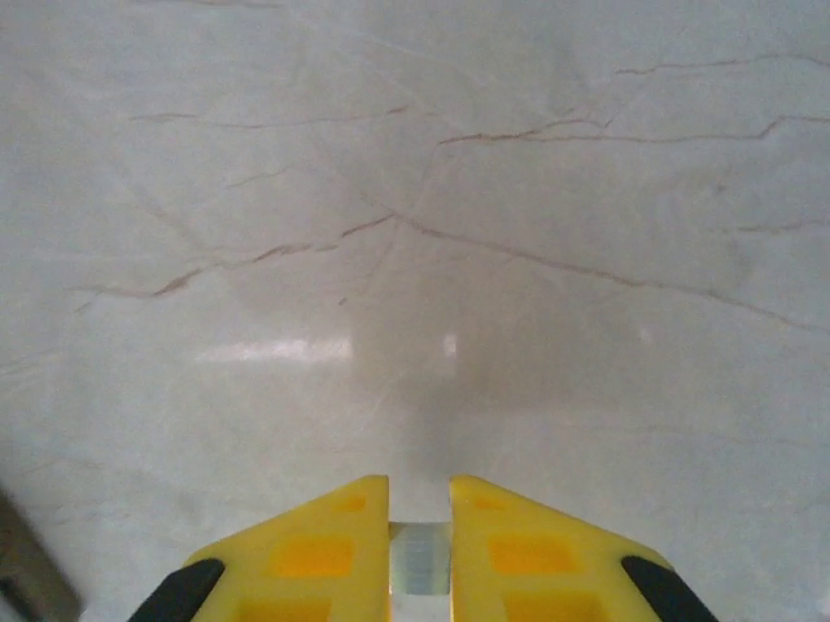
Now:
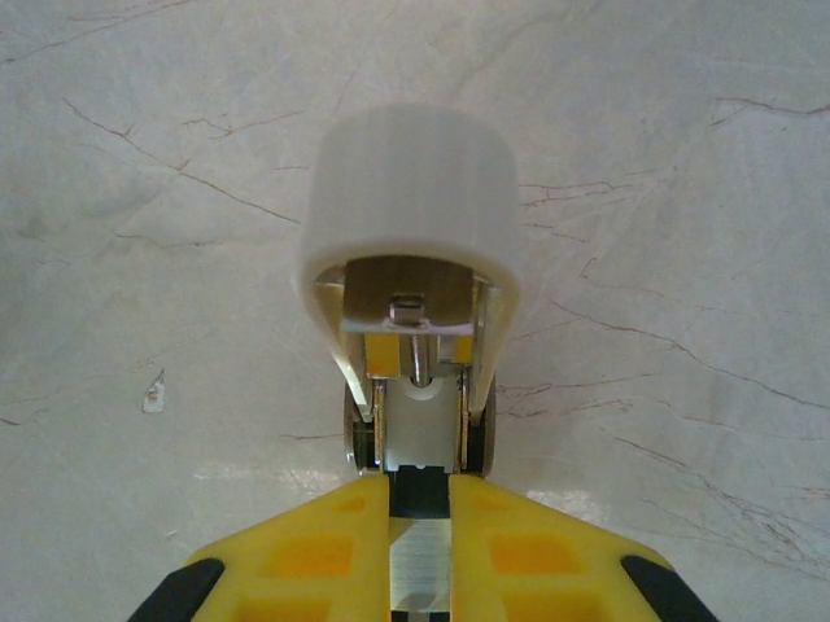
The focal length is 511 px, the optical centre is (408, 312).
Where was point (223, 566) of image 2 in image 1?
on the gripper
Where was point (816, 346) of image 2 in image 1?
[246, 471]
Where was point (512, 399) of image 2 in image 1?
[44, 512]
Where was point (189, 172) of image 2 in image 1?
out of view
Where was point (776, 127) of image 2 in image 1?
[132, 309]
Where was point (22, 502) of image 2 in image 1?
out of view
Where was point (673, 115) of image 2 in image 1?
[42, 305]
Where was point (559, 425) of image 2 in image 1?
[87, 526]
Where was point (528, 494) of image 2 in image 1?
[91, 566]
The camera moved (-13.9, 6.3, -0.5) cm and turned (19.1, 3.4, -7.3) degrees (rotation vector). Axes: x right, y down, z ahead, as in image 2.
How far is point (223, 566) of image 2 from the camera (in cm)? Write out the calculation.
In image 1: it moves with the camera, so can't triangulate
Estimated depth ≈ 6.2 cm
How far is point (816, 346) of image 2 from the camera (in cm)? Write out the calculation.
In image 1: (246, 471)
Lens distortion: small
Corrected for the turn = (246, 471) rotated by (-19.1, -3.4, 7.3) degrees = (144, 664)
Parallax in x = 144 - 816 = -672 px
Pixels from centre = 144 - 408 = -264 px
Depth = (focal length × move right - pixels from centre × move ahead) / parallax = (511 × (-13.9) - (-264) × (-0.5)) / (-672) = (-7102.9 - 132) / (-672) = -7234.9 / (-672) = 10.8 cm
